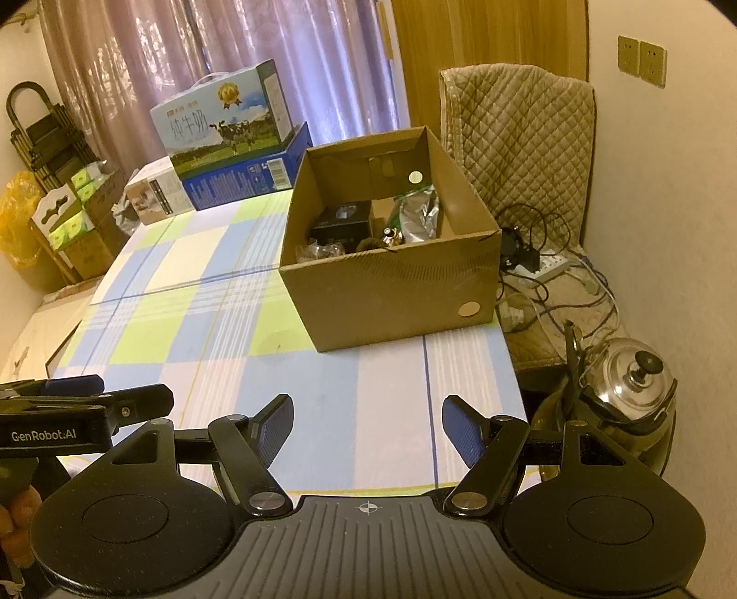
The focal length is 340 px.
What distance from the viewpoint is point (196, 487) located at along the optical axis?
5.6 cm

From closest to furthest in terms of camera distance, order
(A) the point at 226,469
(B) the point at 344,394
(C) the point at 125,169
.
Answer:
(A) the point at 226,469
(B) the point at 344,394
(C) the point at 125,169

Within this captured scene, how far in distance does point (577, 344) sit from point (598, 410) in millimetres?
155

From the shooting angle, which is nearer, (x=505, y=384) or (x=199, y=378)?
(x=505, y=384)

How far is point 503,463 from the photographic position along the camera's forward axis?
6.9 cm

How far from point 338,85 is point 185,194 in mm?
1044

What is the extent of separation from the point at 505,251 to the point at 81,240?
1.61 metres

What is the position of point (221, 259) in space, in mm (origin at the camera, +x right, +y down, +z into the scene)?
(-269, -108, 589)

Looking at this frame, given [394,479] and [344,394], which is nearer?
[394,479]

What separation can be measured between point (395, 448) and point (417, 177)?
47.1 cm

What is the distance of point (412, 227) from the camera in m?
0.46

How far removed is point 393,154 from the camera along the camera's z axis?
54.6cm

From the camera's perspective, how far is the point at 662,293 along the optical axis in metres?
0.54

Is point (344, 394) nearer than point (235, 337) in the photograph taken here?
Yes

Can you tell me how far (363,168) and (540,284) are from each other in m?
0.55

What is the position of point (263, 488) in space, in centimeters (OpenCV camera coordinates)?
(-2.1, 3.4, 6.0)

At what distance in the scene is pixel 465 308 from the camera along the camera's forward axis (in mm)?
363

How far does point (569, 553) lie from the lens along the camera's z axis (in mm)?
39

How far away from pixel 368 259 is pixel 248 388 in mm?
213

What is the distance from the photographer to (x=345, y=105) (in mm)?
1419

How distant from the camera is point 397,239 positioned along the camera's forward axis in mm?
443

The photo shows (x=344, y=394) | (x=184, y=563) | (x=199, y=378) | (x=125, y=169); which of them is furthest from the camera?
(x=125, y=169)

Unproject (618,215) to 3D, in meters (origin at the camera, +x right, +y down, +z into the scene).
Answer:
(0.630, -0.258, 0.672)
